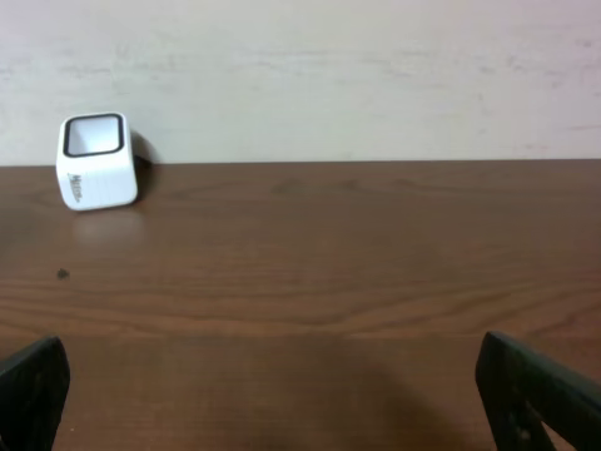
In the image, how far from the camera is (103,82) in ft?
1.778

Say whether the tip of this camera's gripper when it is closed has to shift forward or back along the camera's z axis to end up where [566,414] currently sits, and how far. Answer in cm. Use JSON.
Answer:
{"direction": "back", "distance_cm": 2.3}

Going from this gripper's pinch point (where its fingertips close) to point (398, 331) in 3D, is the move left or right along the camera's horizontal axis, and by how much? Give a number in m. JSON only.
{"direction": "right", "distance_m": 0.085}

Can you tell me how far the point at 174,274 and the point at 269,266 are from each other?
0.092 metres

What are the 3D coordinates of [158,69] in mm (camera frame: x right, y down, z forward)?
(-195, -213, 539)

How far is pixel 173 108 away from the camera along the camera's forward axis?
0.567 meters

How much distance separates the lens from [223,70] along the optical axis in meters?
0.545

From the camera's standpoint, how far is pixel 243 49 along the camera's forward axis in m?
0.533

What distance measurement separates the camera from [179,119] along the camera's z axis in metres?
0.576

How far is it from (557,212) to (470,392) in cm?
30.7

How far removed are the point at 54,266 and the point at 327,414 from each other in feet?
0.992

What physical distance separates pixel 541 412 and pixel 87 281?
0.383m

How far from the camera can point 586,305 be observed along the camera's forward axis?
1.178ft

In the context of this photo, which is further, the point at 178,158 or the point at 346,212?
the point at 178,158

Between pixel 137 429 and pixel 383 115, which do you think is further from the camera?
pixel 383 115

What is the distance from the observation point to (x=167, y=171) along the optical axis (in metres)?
0.584

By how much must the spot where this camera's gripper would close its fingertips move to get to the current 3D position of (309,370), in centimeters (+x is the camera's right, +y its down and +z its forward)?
(1.4, 6.9, 19.9)

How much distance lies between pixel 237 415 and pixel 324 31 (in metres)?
0.466

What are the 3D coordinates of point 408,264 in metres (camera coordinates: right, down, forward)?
(0.103, 0.038, 0.401)

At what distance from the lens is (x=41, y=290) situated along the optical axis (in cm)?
35.8

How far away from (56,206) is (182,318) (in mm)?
285

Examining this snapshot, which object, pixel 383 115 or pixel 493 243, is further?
pixel 383 115

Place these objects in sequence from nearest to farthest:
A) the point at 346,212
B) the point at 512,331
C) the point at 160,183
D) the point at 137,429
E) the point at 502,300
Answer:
the point at 137,429 → the point at 512,331 → the point at 502,300 → the point at 346,212 → the point at 160,183

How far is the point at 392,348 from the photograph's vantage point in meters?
0.312

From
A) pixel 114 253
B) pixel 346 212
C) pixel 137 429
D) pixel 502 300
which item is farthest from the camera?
pixel 346 212

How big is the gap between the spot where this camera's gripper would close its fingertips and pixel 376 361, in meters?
0.226

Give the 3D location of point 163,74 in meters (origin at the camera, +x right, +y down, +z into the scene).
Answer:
(-0.189, -0.207, 0.542)
